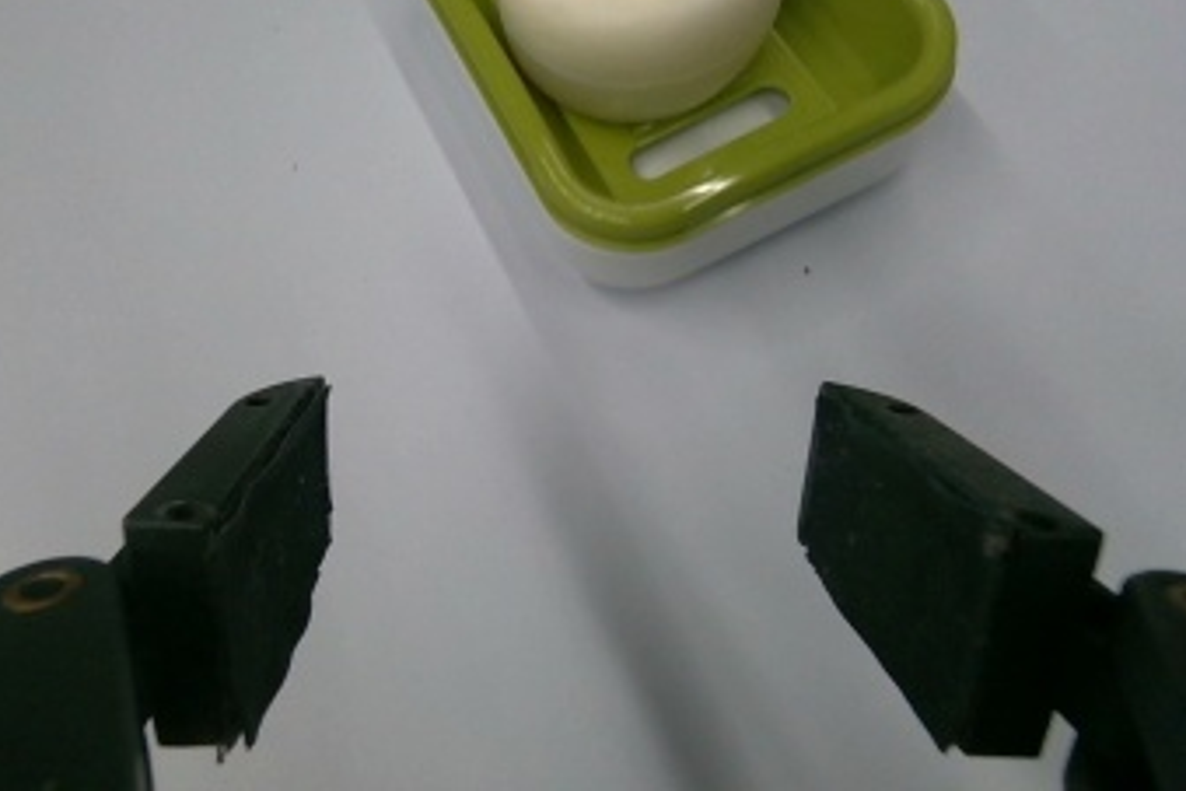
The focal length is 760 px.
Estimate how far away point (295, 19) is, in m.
0.231
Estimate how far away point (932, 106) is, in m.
0.154
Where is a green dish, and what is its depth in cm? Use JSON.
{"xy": [855, 57], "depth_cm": 17.4}
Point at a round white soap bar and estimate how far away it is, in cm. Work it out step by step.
Position in the image: (634, 26)
Edges: (509, 36), (764, 36)
Size in pixels = 764 - 509 = 255 px
Physical size: about 5.7 cm
Depth = focal length * physical size / size in pixels = 760 * 5.7 / 255 = 17.0 cm
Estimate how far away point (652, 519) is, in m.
0.167
